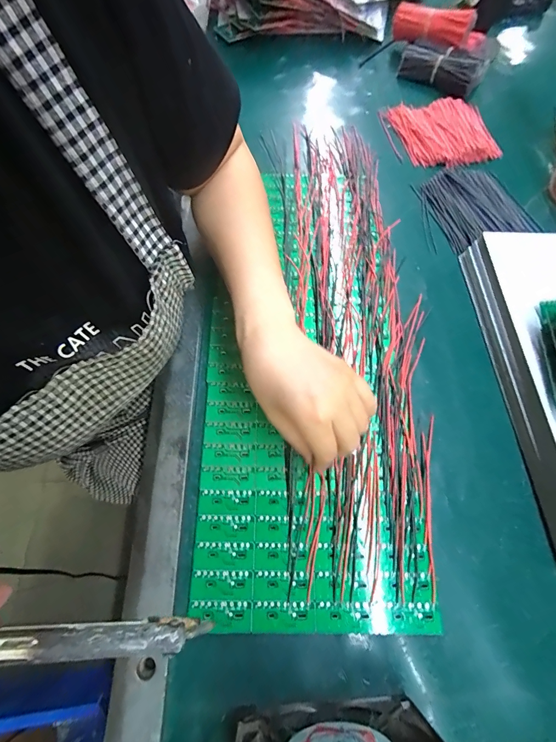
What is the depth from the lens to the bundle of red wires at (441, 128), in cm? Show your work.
Opposite edges: (381, 113), (501, 155)
Actual size across the line of sight ~ 18.4 cm
Size in the image = sqrt((501 - 381)**2 + (155 - 113)**2) = 127 px
Focal length ~ 340 px
Depth = focal length * actual size / size in the image = 340 * 18.4 / 127 = 49.3 cm
